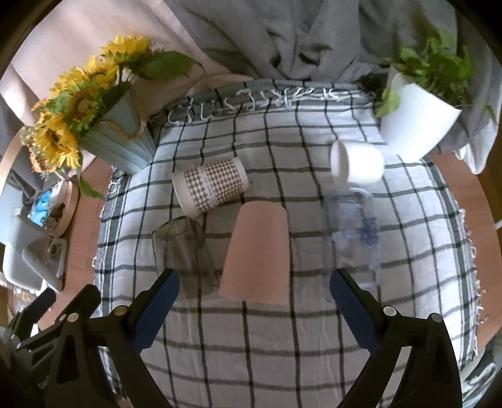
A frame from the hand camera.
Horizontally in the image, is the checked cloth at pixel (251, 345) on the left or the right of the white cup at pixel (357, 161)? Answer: left
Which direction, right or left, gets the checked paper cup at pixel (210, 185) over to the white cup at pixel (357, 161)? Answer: right
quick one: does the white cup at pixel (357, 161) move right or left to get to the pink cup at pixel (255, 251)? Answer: left
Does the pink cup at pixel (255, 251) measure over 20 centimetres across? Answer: no
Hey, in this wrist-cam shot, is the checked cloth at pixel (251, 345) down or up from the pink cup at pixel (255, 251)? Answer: down
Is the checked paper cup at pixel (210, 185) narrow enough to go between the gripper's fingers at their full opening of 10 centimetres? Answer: yes
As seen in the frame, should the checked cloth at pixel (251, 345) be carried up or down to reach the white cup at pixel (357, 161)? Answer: up
